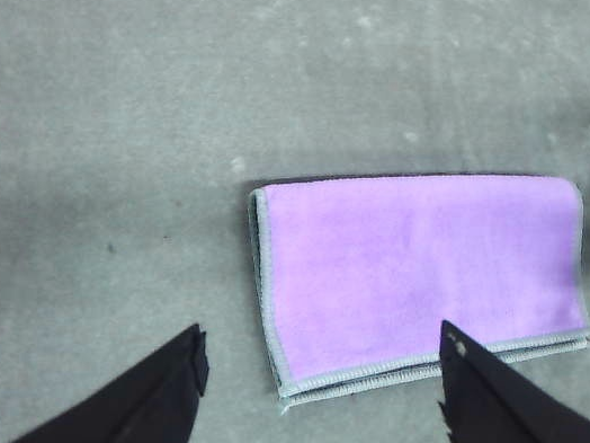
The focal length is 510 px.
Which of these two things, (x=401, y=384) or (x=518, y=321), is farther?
(x=518, y=321)

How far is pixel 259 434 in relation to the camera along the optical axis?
28.4 centimetres

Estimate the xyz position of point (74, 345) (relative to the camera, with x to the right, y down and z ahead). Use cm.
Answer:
(-11.1, 6.3, 26.7)

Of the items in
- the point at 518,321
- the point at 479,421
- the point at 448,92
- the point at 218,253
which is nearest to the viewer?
the point at 479,421

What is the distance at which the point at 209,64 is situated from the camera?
0.323 meters

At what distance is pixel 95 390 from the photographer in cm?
26.5

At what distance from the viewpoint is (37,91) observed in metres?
0.289

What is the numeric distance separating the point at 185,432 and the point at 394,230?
9.12 inches

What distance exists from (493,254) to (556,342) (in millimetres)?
75

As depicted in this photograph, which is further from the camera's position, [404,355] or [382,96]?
[382,96]

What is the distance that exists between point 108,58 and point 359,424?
0.260m

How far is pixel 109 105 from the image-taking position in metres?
0.299

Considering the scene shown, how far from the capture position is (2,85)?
0.284m

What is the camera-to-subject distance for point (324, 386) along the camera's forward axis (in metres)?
0.287

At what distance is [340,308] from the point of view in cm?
30.4

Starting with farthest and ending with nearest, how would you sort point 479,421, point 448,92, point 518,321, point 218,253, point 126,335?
point 448,92 → point 518,321 → point 218,253 → point 126,335 → point 479,421

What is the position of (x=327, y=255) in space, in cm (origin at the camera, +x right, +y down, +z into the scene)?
(1.9, 2.0, 30.4)

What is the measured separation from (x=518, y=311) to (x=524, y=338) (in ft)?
0.060

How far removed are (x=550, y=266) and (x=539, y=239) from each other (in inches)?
0.85

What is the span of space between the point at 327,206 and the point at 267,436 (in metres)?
0.133

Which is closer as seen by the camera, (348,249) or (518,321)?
(348,249)

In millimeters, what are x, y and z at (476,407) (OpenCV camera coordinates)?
(35, 36, 98)

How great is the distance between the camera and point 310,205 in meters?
0.300
